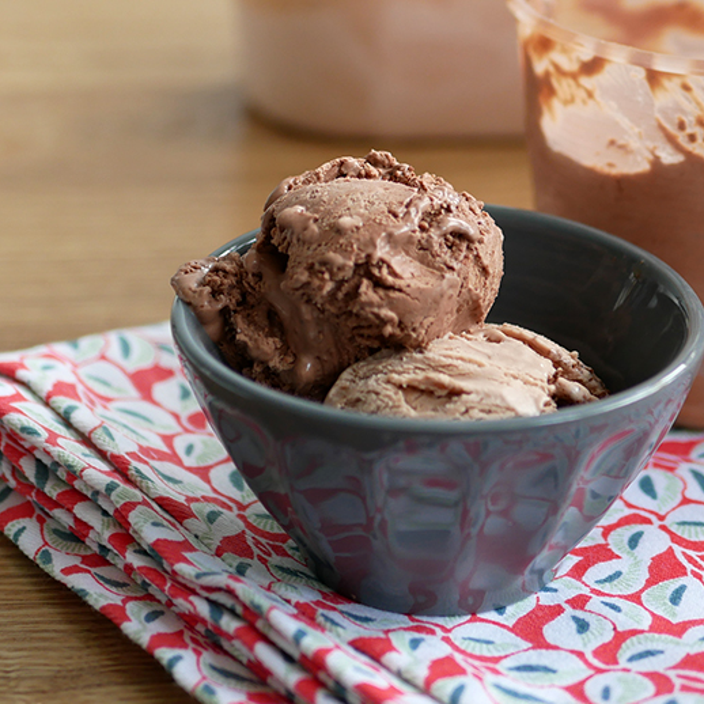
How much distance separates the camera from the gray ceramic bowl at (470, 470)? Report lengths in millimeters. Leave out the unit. 392
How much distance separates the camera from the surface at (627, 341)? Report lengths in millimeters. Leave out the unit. 440
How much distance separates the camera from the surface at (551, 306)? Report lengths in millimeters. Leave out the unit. 454
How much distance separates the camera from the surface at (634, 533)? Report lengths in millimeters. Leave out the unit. 437
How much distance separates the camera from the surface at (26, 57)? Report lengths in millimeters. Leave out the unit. 683
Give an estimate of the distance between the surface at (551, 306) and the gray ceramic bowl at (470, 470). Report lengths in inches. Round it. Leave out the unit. 3
